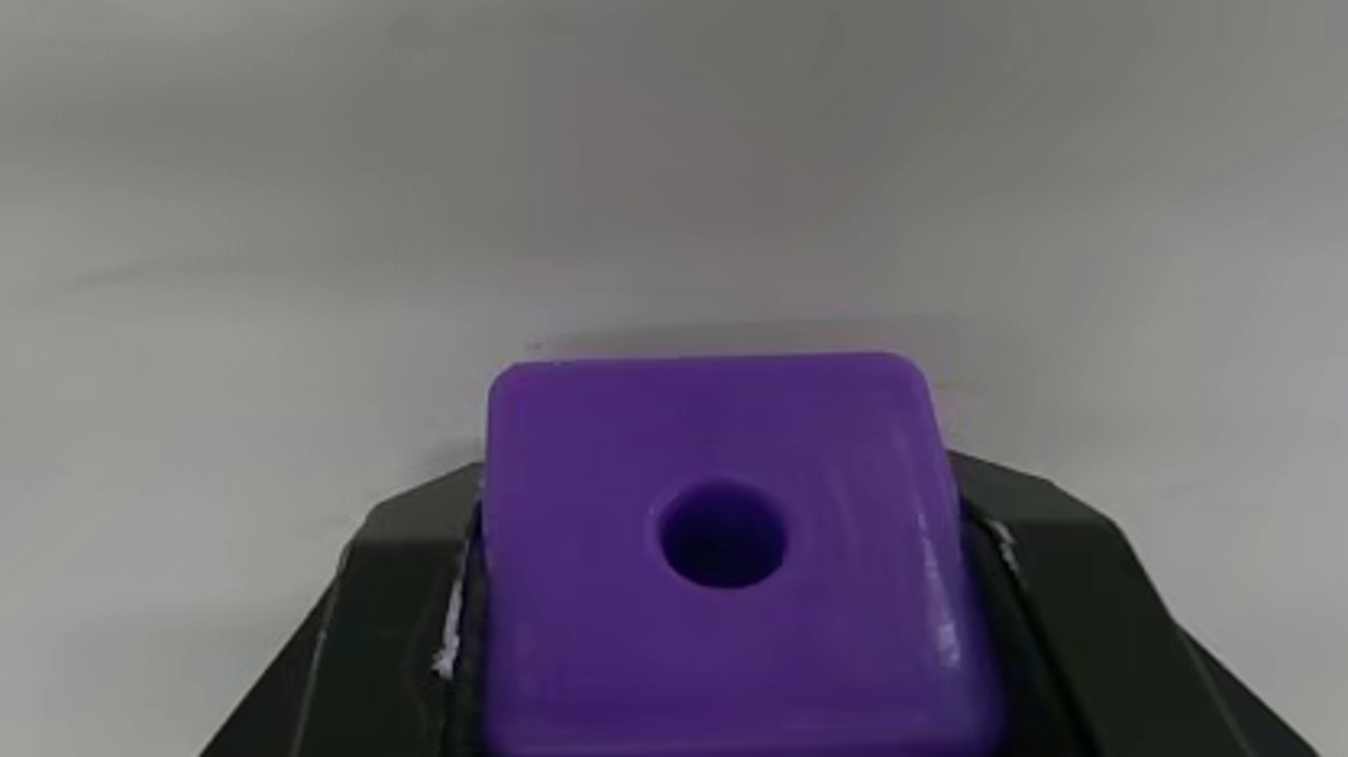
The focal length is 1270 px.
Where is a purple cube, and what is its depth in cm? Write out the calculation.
Pixel: (745, 693)
Edge pixels: (490, 650), (984, 636)
Apparent size = sqrt((984 - 490)^2 + (650 - 636)^2) = 494 px
True size: about 2.8 cm
Distance from the camera = focal length * true size / apparent size = 1270 * 2.8 / 494 = 7.2 cm
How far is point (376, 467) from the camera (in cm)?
8.6
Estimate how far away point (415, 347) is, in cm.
8.6
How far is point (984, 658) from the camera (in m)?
0.071
